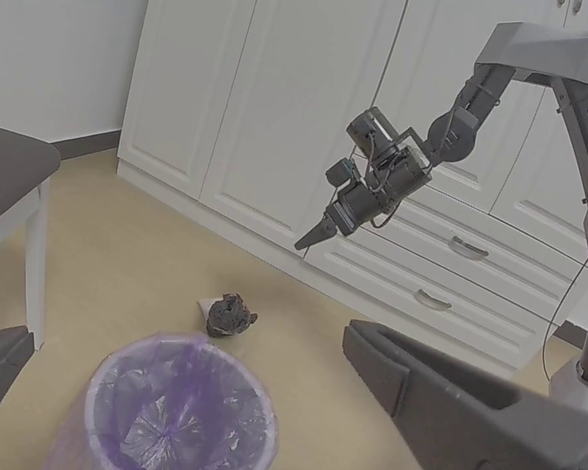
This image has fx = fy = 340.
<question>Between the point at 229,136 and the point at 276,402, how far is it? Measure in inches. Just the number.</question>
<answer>29.2</answer>
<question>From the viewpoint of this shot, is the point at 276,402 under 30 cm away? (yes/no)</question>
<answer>No.</answer>
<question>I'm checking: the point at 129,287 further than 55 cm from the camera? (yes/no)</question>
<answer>Yes.</answer>
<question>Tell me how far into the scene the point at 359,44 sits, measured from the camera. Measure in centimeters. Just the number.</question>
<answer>81.8</answer>
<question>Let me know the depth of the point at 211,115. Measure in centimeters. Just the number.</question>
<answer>100.1</answer>
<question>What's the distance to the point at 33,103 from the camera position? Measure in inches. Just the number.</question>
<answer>33.9</answer>
